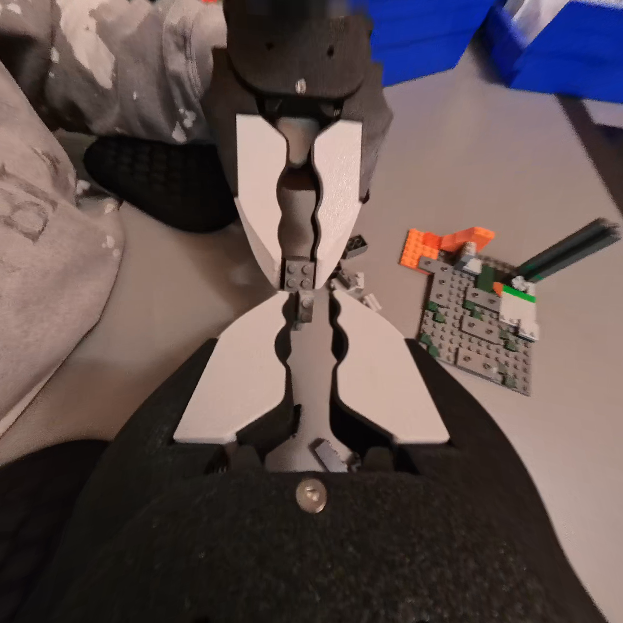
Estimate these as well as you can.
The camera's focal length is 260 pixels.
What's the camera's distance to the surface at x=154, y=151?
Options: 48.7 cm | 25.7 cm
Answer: 25.7 cm
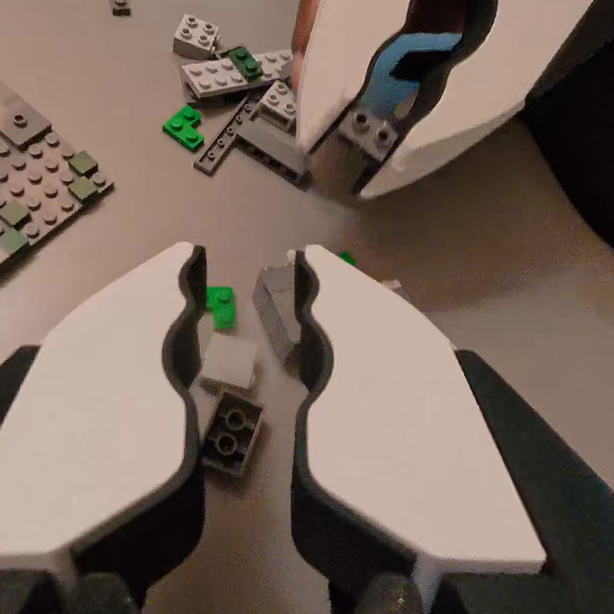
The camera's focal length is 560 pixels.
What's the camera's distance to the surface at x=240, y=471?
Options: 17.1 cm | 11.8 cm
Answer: 17.1 cm
